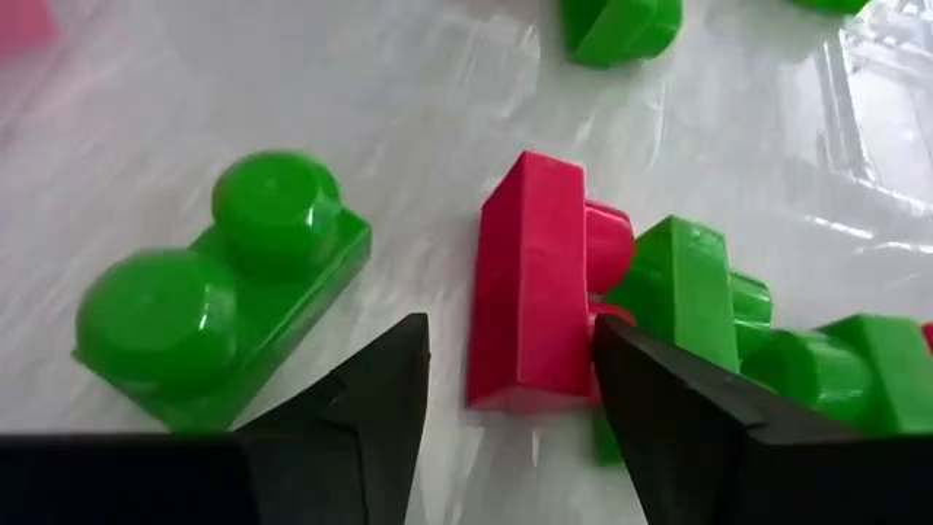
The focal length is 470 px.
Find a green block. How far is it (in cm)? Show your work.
Pixel: (198, 314)
Endpoints: (127, 394), (321, 165)
Size in the image = √((321 - 127)² + (394 - 165)²) = 300 px
Actual size ≈ 5.9 cm
Depth = focal length × actual size / size in the image = 470 × 5.9 / 300 = 9.2 cm
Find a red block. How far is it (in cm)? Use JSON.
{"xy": [556, 239], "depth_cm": 11.4}
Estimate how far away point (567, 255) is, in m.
0.11
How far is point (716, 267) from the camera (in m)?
0.12
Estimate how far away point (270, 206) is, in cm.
9.9
